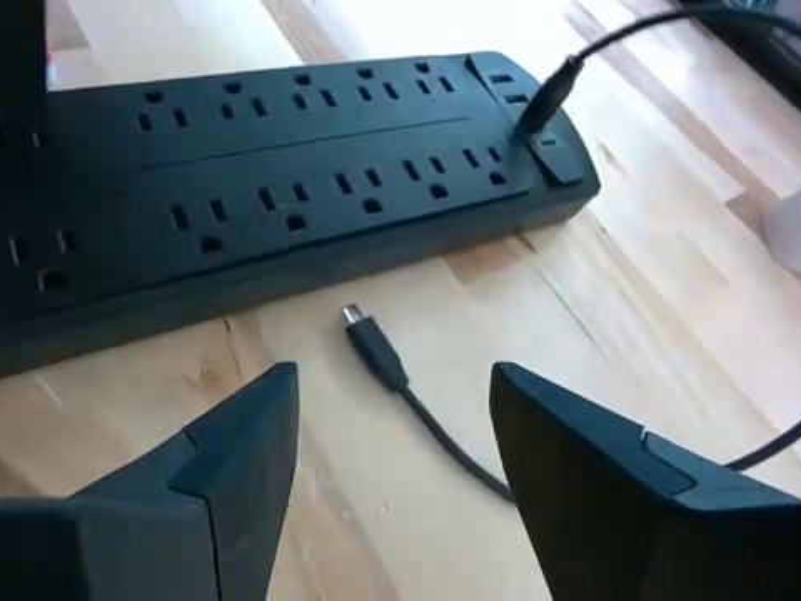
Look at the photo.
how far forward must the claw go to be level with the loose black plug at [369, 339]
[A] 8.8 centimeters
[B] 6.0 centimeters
[A] 8.8 centimeters
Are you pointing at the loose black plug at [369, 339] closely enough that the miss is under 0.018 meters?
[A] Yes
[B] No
[B] No
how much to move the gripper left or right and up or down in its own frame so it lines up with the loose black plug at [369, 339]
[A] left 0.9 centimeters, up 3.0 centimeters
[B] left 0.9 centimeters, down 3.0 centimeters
[B] left 0.9 centimeters, down 3.0 centimeters
